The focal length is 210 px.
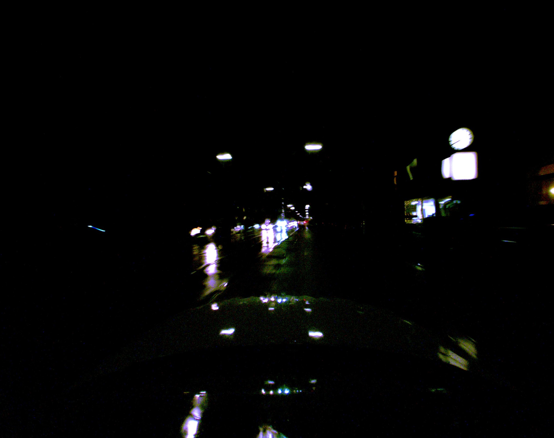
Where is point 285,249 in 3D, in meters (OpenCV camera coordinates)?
(0.26, 1.73, 11.33)

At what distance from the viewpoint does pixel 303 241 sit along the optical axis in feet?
51.1

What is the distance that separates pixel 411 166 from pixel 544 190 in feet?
41.7

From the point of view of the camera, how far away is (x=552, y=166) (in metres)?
8.92

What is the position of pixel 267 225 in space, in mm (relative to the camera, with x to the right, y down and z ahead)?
(-2522, 1312, 38152)

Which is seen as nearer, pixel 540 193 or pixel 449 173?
pixel 449 173

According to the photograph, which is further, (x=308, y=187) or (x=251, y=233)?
(x=308, y=187)

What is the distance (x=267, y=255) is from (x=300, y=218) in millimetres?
47579

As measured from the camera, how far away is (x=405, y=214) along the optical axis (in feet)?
73.7

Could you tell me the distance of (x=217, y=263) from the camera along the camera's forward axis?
294 inches

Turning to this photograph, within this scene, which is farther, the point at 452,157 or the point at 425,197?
the point at 425,197

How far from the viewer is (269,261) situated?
8.01m

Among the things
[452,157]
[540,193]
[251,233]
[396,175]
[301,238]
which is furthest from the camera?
[251,233]

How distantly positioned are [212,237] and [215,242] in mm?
465

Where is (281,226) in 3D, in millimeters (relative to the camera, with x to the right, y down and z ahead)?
(111, 2199, 55692)

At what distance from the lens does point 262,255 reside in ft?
30.2

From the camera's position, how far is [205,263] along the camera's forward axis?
7746 millimetres

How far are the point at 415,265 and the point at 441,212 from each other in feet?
41.2

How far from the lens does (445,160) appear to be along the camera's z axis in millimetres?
8878

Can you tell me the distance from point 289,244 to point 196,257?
6455mm

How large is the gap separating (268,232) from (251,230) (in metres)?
3.41

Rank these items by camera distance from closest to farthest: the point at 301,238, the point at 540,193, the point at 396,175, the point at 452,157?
the point at 452,157, the point at 540,193, the point at 301,238, the point at 396,175

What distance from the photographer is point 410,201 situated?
22291mm
